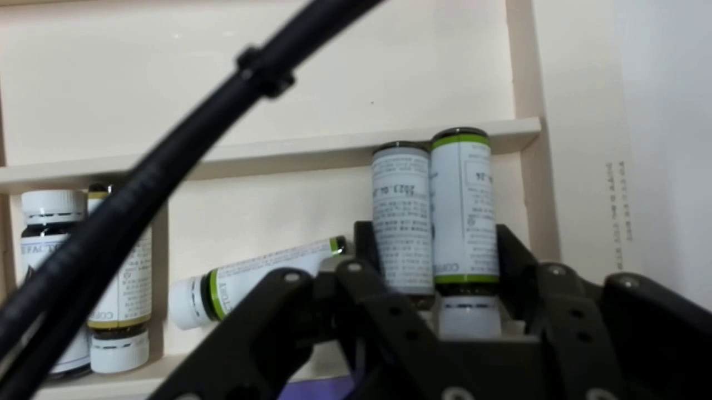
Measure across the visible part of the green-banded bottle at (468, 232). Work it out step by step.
True size ≈ 2.4 cm
Edge pixels: (433, 235), (495, 231)
Size in pixels = √((495 − 433)² + (235 − 231)²) = 62 px
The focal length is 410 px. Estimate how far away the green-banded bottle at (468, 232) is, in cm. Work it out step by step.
Depth = focal length × true size / size in pixels = 410 × 2.4 / 62 = 15.9 cm
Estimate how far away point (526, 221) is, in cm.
19.3
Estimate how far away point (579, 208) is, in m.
0.173
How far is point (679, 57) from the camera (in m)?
0.207
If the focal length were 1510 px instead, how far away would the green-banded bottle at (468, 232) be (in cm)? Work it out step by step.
Depth = focal length × true size / size in pixels = 1510 × 2.4 / 62 = 58.5 cm
